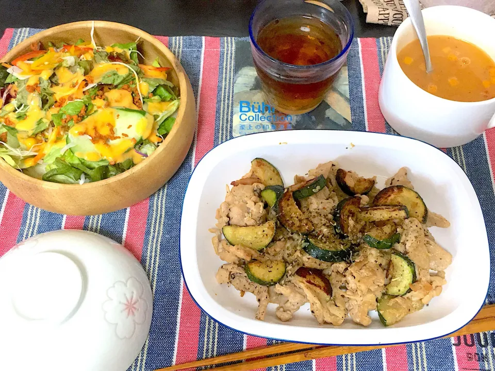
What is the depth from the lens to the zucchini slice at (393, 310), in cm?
34.2
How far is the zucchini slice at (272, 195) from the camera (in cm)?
37.2
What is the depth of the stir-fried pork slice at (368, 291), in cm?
34.2
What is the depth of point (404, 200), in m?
0.361
